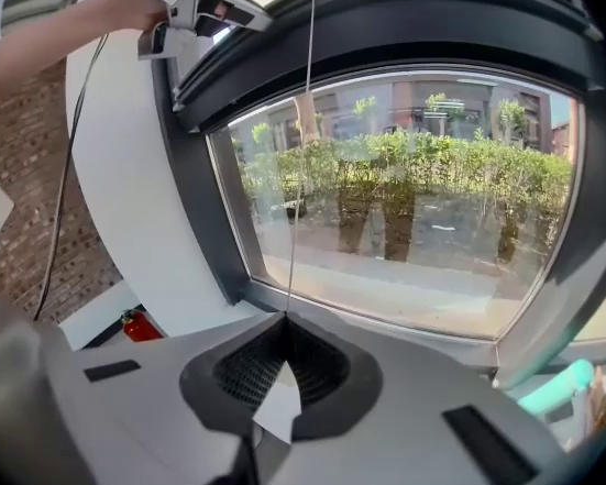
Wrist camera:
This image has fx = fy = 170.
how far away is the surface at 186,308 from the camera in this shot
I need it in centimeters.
46.4
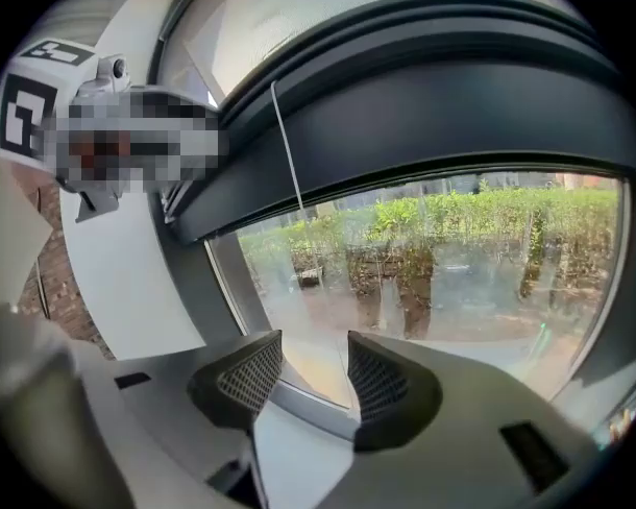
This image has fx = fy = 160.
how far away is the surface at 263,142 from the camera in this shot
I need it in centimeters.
11.7
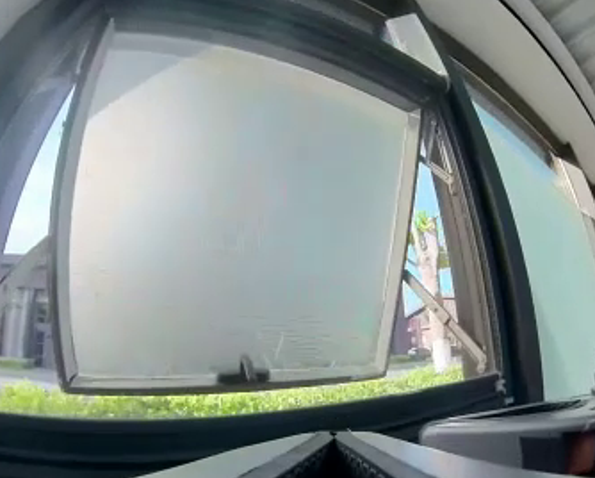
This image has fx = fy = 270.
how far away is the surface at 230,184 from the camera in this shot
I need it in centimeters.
57.8
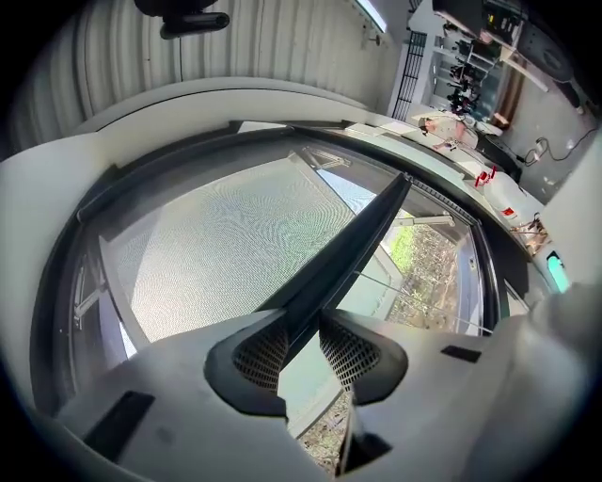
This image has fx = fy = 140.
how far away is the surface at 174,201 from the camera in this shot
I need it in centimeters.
35.0
